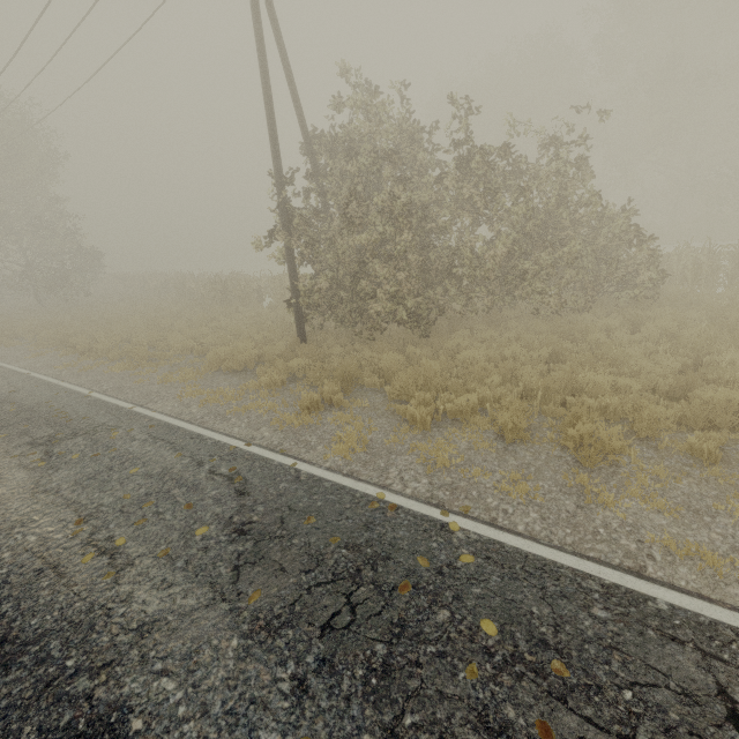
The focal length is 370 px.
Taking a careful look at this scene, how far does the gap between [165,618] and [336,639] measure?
173cm

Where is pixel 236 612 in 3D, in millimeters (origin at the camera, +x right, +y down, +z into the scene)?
(-1295, 2360, 3588)

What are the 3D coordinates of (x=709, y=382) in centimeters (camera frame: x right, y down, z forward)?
(680, 27, 739)

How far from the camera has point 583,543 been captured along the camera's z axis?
4152 mm

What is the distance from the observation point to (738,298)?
10820 millimetres

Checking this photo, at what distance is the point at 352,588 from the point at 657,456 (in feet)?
15.7

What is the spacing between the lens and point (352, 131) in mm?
10758

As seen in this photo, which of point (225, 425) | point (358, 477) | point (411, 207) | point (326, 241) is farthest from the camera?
point (326, 241)

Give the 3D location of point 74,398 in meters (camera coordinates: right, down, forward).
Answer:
(-7.76, 0.77, 9.72)

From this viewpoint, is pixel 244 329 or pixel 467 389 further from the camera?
pixel 244 329

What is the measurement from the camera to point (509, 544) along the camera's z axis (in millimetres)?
4094

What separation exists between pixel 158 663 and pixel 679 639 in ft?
14.4

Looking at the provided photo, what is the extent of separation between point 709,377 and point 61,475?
12055 mm

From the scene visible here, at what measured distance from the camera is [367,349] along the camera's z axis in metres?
10.8

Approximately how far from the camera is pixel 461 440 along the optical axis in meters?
6.34

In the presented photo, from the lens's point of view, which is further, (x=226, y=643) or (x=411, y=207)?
(x=411, y=207)

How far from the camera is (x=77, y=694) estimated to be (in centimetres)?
305

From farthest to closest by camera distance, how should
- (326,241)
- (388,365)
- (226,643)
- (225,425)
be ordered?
(326,241) > (388,365) > (225,425) > (226,643)

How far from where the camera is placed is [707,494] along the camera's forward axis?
4.65 metres

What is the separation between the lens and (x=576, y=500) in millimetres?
4797

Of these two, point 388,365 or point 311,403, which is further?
point 388,365
